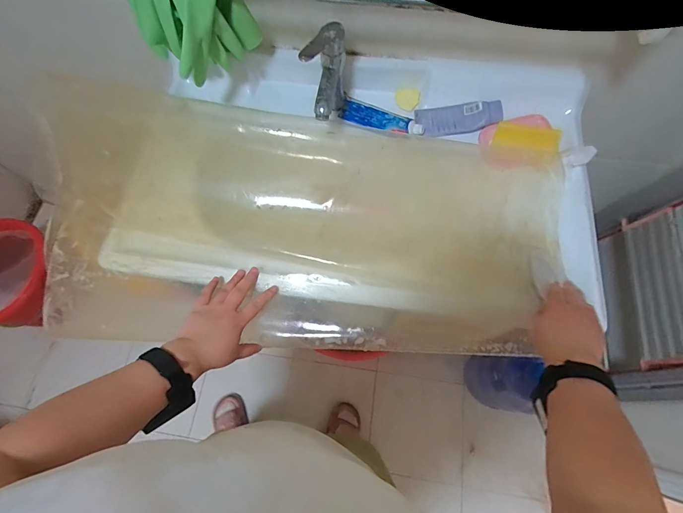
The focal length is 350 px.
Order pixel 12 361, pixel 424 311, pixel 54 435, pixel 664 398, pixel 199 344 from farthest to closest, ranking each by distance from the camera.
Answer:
pixel 12 361 → pixel 664 398 → pixel 424 311 → pixel 199 344 → pixel 54 435

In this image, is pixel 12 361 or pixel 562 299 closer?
pixel 562 299

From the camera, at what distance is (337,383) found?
3.972 ft

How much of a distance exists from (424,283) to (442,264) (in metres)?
0.05

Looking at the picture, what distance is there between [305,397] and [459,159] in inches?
37.50

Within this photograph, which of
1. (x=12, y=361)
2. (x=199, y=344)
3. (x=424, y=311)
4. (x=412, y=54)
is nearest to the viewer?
(x=199, y=344)

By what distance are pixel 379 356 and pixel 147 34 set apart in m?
1.07

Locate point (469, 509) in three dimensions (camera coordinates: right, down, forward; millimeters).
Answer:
(395, 779, 1075)

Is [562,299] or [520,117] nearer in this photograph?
[562,299]

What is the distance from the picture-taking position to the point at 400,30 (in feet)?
2.06

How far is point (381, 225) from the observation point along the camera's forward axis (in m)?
0.59

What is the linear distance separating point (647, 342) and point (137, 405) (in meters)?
0.94

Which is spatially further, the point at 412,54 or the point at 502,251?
the point at 412,54

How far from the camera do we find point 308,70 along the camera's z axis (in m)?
0.71

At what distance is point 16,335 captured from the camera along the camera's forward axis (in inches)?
48.40

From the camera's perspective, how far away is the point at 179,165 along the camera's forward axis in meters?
0.59

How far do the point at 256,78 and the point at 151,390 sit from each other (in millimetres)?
594

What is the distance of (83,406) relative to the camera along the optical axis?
32.8cm

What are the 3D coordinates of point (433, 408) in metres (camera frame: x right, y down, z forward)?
(0.310, 0.516, 1.182)

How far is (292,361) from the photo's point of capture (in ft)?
4.04

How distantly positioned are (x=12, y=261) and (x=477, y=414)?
158.4 centimetres

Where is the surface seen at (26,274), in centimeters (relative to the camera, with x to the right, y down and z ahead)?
(-105.3, 6.0, 116.4)

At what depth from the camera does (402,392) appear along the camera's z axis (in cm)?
120.7
